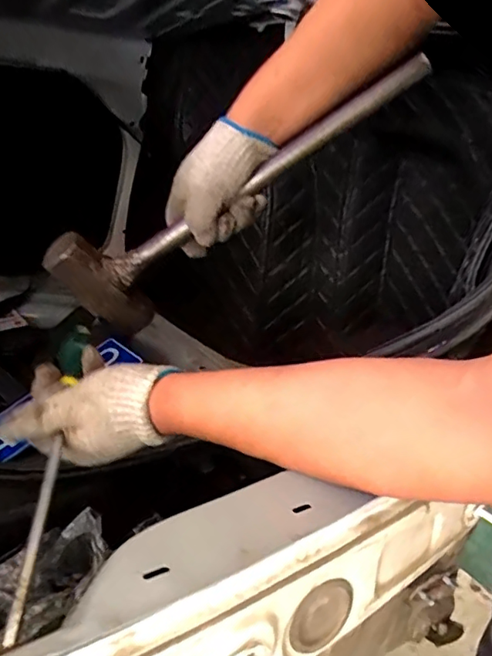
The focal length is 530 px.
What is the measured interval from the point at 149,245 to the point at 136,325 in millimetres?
104

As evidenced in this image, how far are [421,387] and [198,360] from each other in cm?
66.2

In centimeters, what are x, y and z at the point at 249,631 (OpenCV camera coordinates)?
(0.2, 15.6, 27.0)

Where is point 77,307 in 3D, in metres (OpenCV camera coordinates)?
(-0.364, -0.044, 1.136)

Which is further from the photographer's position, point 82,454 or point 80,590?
point 80,590

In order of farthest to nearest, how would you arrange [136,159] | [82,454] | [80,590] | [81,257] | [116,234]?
[116,234] > [136,159] > [81,257] > [80,590] > [82,454]

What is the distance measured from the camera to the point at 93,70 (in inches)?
37.66

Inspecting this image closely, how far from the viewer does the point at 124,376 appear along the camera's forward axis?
0.417 meters

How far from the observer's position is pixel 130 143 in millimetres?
1126

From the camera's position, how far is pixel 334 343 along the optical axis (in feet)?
2.961

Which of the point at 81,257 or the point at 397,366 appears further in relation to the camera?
the point at 81,257

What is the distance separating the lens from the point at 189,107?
0.985 m

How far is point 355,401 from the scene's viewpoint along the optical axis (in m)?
0.345

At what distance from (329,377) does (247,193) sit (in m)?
0.251

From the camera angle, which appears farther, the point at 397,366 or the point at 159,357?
the point at 159,357

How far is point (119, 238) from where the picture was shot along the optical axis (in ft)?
4.342

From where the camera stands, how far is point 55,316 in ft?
3.688

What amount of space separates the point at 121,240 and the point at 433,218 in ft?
2.613

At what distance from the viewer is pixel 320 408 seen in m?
0.349

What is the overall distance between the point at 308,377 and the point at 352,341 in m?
0.536

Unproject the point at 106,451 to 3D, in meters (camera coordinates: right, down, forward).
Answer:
(-0.112, 0.099, 0.420)

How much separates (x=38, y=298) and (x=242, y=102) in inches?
31.88

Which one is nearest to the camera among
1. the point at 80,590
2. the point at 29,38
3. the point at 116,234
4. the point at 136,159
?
the point at 80,590
